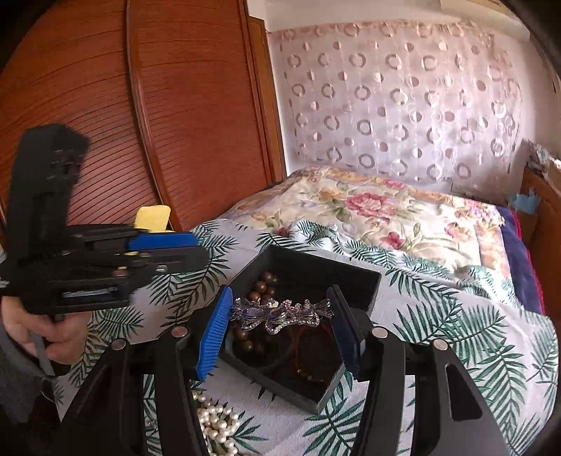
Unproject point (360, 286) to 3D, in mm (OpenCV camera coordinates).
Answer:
(76, 46, 189)

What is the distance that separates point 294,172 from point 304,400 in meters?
1.424

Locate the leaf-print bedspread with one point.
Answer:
(455, 332)

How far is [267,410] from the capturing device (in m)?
0.142

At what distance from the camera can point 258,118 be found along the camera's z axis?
3.765ft

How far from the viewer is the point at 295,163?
227.0 cm

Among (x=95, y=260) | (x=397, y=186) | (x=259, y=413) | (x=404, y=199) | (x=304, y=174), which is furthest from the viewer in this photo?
(x=304, y=174)

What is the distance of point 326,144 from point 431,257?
1.672m

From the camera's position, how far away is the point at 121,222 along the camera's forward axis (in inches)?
27.95

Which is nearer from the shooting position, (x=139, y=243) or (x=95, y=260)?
(x=95, y=260)

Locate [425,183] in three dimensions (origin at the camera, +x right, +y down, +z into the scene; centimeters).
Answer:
(131.4, -47.4, 157.4)

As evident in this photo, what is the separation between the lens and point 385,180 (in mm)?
1211

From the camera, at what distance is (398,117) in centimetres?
141.8

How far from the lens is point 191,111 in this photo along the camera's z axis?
2.660ft

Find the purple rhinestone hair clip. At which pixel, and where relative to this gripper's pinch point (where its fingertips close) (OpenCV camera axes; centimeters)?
(281,312), offset (0.0, 0.3, -2.1)

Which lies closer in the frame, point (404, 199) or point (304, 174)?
point (404, 199)

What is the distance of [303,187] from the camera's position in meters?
1.172

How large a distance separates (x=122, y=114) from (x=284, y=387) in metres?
0.965

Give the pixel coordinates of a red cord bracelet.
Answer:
[315, 336]

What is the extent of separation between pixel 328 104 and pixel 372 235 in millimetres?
1555
